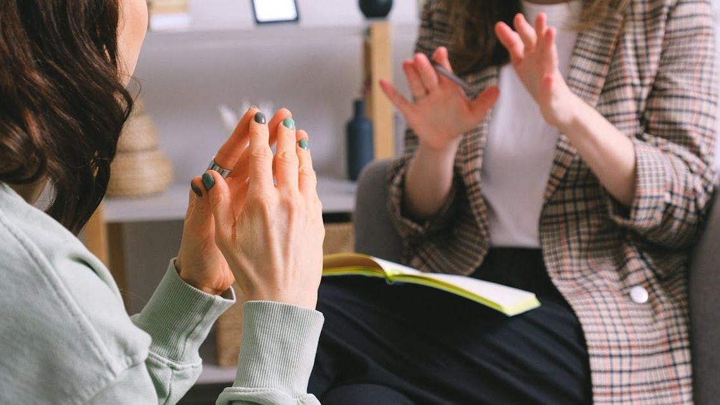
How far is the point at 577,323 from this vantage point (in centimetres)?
109

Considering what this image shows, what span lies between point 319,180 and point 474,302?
1205 mm

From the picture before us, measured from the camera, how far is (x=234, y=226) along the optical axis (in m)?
0.69

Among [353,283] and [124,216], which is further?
[124,216]

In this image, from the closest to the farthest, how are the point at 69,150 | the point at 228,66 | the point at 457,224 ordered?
the point at 69,150, the point at 457,224, the point at 228,66

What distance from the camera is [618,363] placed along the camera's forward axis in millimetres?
1055

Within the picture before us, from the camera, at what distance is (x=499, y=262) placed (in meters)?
1.26

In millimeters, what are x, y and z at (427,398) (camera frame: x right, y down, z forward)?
(91, 266, 1035)

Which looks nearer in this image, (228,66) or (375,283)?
(375,283)

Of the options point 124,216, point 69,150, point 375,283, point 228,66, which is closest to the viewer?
point 69,150

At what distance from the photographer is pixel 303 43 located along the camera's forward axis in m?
2.30

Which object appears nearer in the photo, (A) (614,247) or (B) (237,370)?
(B) (237,370)

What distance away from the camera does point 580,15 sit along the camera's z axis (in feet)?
4.30

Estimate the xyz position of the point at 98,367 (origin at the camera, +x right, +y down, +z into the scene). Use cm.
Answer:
(-18, 11, 52)

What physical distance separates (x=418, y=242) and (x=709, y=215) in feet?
1.60

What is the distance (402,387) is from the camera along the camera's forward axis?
1043 mm

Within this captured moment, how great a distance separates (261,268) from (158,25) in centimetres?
160

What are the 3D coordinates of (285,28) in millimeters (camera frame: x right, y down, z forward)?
(-191, -448, 1966)

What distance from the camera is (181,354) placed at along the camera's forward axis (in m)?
0.78

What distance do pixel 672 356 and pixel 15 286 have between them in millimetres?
898

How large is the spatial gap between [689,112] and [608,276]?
29 cm

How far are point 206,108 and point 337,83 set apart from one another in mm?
403

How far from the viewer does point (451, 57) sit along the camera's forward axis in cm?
142
